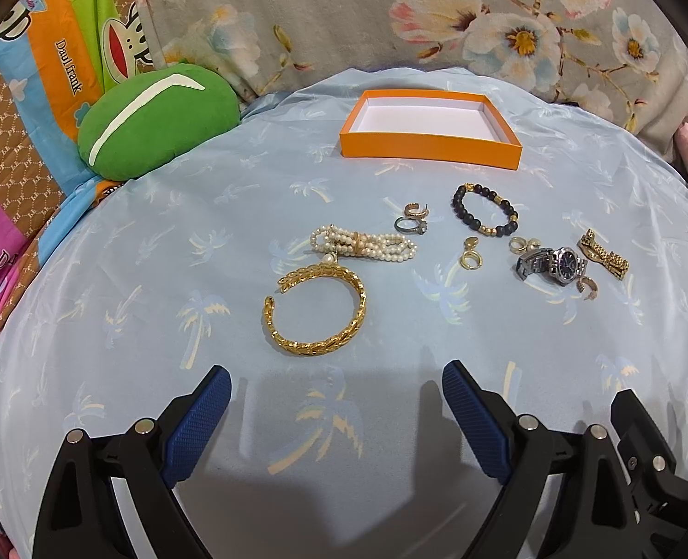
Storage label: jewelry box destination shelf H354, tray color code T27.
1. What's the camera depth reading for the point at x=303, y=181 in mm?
274
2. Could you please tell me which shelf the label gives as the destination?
The label gives shelf H354 as the destination.
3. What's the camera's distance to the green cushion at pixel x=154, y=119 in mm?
378
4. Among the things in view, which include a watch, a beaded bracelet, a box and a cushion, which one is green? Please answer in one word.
Cushion
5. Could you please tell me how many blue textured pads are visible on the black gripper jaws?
There are two blue textured pads visible on the gripper jaws.
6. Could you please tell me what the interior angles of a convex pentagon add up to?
The interior angles of a convex pentagon add up to 540 degrees.
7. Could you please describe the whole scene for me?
Several pieces of jewelry, including gold, pearl and black beaded items and a silver watch, are laid out on a light blue sheet with a palm tree pattern. An open orange box sits behind them, with a green cushion and floral fabric further back. Black gripper jaws reach in from the bottom of the view.
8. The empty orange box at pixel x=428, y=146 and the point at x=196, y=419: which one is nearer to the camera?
point at x=196, y=419
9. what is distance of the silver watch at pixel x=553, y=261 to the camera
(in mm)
150
